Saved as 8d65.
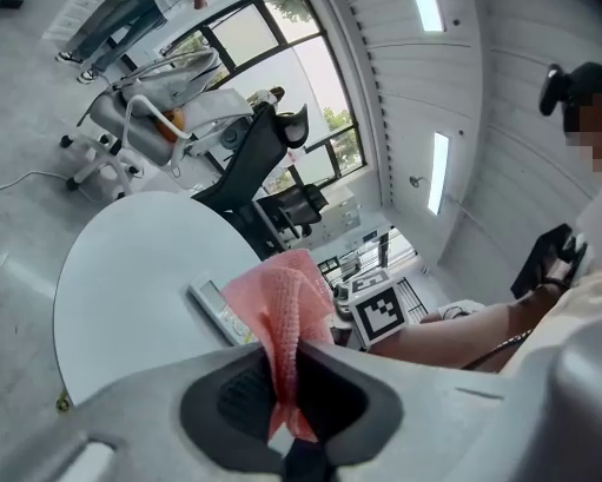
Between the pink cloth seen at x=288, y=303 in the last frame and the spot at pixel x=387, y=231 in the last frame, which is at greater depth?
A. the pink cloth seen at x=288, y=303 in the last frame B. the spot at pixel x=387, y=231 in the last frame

B.

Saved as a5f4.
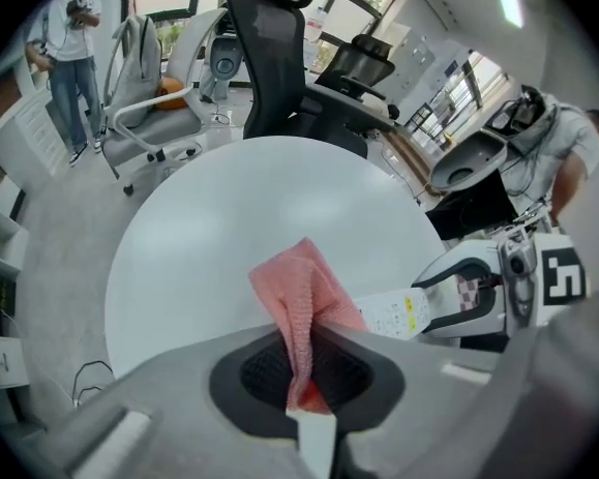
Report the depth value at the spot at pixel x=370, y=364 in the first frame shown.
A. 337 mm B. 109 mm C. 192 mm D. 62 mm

D.

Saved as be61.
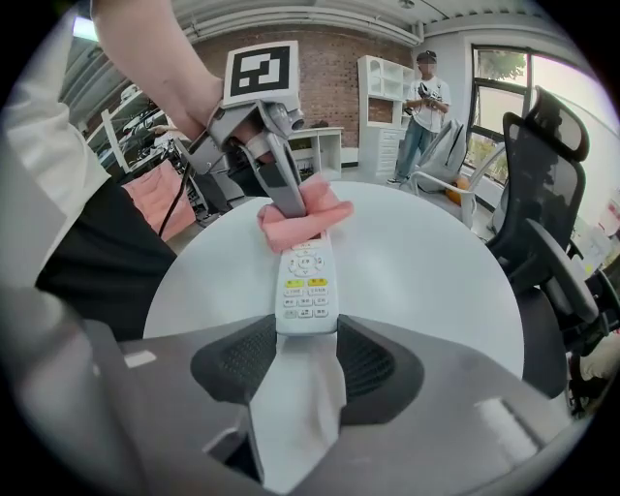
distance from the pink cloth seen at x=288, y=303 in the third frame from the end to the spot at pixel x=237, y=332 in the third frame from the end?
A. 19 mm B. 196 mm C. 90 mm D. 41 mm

B.

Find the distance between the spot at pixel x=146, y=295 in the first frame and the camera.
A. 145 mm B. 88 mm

A.

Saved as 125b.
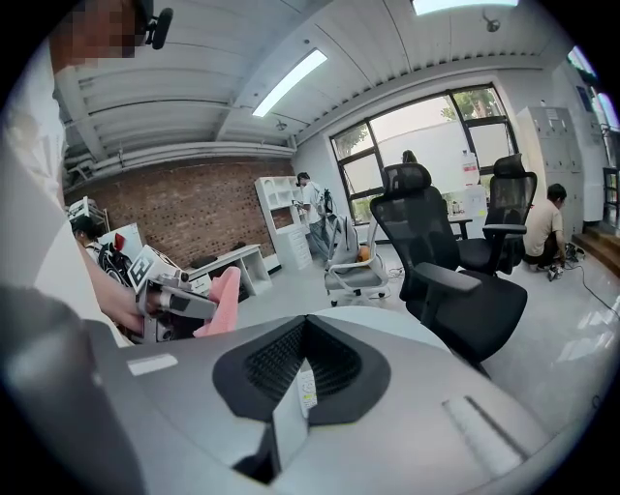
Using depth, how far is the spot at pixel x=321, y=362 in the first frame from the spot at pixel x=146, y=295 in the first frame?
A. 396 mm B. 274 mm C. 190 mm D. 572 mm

C.

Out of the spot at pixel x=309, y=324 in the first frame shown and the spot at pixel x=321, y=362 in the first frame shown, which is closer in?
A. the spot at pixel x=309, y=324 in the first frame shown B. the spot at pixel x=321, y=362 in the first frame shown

B.

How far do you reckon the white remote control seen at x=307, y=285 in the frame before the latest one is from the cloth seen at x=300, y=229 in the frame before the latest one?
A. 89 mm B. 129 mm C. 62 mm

C.

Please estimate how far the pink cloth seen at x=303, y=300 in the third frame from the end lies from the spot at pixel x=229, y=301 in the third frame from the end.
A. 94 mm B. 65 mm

B.

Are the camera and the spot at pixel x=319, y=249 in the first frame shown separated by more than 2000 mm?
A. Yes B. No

A.

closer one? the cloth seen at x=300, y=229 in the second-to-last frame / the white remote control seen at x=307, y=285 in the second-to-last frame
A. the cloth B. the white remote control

B.

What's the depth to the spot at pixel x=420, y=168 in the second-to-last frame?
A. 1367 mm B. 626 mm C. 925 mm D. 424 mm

B.

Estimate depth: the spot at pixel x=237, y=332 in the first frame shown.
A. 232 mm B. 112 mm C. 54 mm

A.

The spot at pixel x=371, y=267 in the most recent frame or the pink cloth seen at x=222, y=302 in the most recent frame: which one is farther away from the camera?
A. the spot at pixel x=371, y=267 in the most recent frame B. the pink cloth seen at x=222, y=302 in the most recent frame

A.

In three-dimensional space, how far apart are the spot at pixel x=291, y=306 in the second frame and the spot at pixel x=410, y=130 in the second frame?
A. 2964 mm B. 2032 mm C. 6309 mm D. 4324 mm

D.

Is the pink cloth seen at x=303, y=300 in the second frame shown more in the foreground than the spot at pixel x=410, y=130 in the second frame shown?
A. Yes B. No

A.

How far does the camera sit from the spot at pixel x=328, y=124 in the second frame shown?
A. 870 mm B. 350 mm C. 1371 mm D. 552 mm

B.

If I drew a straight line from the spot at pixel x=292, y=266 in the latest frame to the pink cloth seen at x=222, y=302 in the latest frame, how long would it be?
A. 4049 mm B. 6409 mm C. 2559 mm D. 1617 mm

C.

